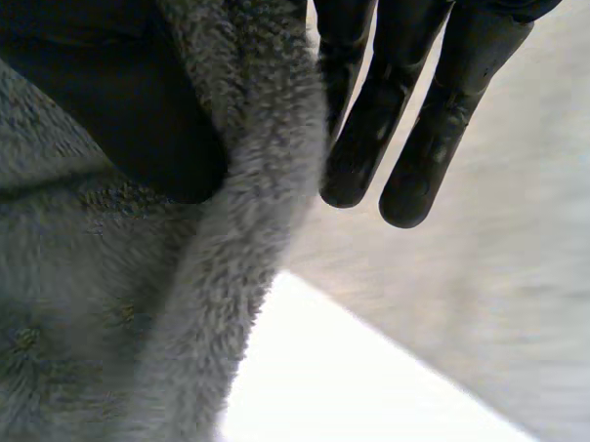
Relative to the camera, the spot at (319, 272) sits at a depth of twenty-four inches.
Measured from the camera, the spot at (567, 77) is eighteen inches away.
The range from the camera to the spot at (280, 345) is fourteen inches.
The vector from the spot at (280, 345) to the spot at (583, 21) has a length of twenty inches.
Seen from the camera, of the spot at (583, 21) and the spot at (394, 422) the further one is the spot at (583, 21).
Between the spot at (553, 58) and the spot at (452, 375), the distance is sixteen inches.
